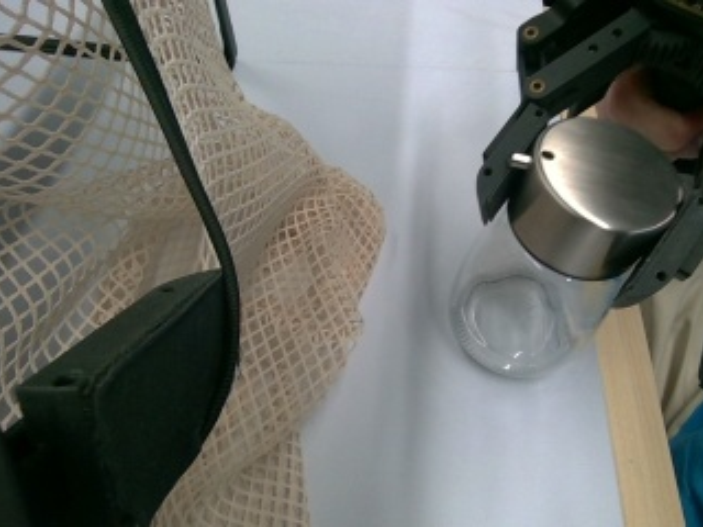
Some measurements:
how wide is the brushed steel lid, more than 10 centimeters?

No.

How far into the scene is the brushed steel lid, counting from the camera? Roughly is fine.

Approximately 14 centimeters.

